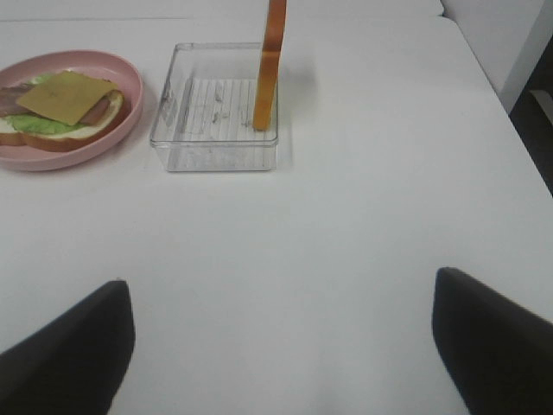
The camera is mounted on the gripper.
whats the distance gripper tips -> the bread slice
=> 43 cm
